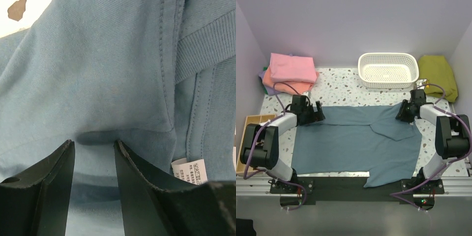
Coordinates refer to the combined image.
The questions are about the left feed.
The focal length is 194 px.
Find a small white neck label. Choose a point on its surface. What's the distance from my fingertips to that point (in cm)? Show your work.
Where the fingertips would meet: at (94, 144), depth: about 14.9 cm
Small white neck label: at (190, 171), depth: about 13.1 cm
Forward = object depth - fingertip depth = 13.1 - 14.9 = -1.8 cm
Right of the fingertips: about 6.6 cm
Down from the fingertips: about 1.7 cm
Total distance = sqrt(forward^2 + right^2 + down^2) = sqrt((-1.8)^2 + 6.6^2 + 1.7^2) = 7.0 cm
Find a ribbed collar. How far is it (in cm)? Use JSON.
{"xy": [210, 43], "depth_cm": 9.8}
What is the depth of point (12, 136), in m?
0.18
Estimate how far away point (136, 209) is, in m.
0.07
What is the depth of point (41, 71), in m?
0.13
